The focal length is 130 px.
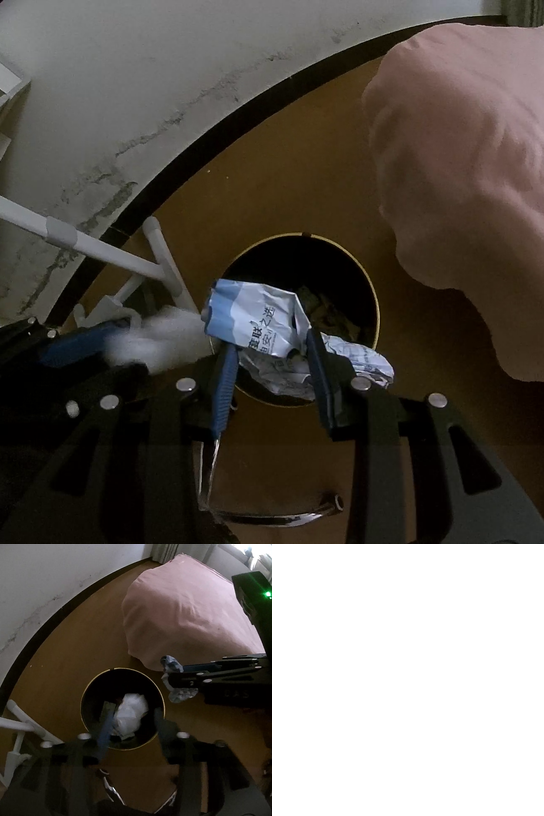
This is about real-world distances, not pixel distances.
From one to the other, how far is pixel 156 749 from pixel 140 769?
0.112 meters

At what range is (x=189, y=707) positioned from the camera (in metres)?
0.571

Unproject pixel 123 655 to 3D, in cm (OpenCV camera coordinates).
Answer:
(-6.4, -12.7, 65.7)

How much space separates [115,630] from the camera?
719mm

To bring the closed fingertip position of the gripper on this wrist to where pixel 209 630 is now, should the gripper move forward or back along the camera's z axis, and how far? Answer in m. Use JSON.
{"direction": "forward", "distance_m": 0.167}

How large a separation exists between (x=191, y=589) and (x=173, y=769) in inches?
30.75

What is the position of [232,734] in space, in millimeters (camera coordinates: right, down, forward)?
(565, 314, 545)

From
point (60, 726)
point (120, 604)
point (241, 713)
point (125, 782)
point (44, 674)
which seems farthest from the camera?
point (120, 604)

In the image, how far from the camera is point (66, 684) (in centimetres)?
54.7

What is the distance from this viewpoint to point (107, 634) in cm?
69.8

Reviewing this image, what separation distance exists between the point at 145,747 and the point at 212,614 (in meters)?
0.580

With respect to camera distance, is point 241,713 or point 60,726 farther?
point 241,713

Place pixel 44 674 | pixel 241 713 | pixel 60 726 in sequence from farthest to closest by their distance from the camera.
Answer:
pixel 241 713
pixel 44 674
pixel 60 726

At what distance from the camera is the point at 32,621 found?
47.4 cm

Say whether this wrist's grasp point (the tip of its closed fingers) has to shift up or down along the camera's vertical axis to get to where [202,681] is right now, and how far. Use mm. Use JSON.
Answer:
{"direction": "up", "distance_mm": 34}

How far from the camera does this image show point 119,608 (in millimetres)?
813

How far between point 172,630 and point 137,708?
0.912 ft

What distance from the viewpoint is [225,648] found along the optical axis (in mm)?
299

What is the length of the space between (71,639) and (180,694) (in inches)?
27.36

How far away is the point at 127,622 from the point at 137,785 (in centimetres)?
64.6

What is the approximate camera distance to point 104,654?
0.641 metres

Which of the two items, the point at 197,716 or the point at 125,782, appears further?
the point at 197,716

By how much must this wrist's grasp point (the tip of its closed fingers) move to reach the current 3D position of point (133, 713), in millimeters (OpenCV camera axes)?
(-4, 83, 309)

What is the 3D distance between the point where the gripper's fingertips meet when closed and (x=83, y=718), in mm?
228

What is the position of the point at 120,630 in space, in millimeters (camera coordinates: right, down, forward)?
(-89, -295, 725)

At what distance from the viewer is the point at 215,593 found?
18.60 inches

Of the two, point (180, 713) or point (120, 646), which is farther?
point (120, 646)
